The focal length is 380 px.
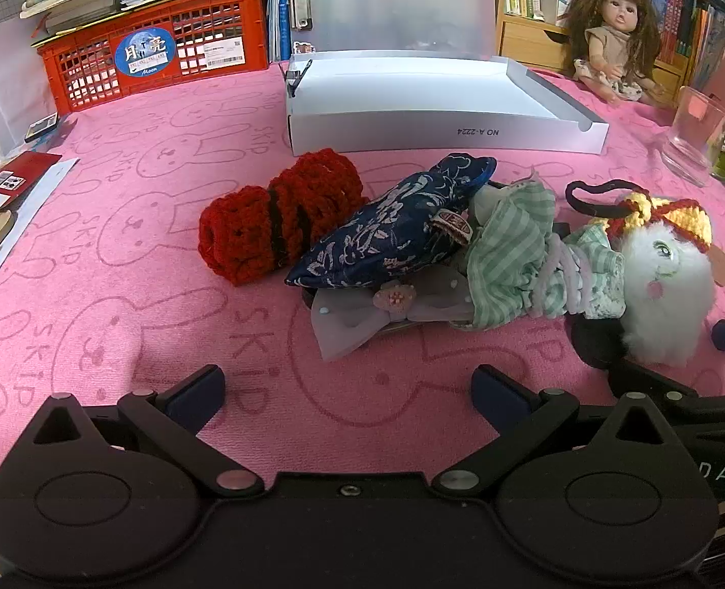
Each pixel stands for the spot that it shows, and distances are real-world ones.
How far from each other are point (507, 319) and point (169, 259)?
18.5 centimetres

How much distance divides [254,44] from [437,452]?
55.0 centimetres

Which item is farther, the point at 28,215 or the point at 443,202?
the point at 28,215

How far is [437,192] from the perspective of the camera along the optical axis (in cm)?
13.8

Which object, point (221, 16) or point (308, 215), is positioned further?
point (221, 16)

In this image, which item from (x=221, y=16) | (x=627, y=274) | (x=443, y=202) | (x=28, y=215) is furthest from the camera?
(x=221, y=16)

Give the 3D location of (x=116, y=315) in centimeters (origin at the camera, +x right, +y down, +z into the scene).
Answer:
(-13.3, 1.3, 17.4)

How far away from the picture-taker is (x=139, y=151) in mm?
301

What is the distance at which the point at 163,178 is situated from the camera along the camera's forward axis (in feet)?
0.866

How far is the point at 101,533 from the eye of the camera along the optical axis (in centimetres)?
3.9

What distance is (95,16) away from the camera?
0.338m

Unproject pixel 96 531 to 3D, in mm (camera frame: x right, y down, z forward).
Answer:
(-40, 37, 39)

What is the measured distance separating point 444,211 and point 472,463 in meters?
0.093

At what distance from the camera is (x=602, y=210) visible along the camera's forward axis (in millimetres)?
174

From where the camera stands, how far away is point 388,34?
0.468 m

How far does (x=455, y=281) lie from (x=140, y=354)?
15.1 centimetres

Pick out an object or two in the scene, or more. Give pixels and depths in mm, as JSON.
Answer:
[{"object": "white fluffy plush", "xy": [667, 283], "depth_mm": 147}, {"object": "grey bow clip", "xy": [377, 311], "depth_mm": 159}, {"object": "red crochet roll", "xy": [281, 215], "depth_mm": 172}, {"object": "green striped scrunchie", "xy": [519, 253], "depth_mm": 141}, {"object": "blue patterned pouch", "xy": [392, 222], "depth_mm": 132}]

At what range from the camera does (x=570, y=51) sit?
0.487 metres
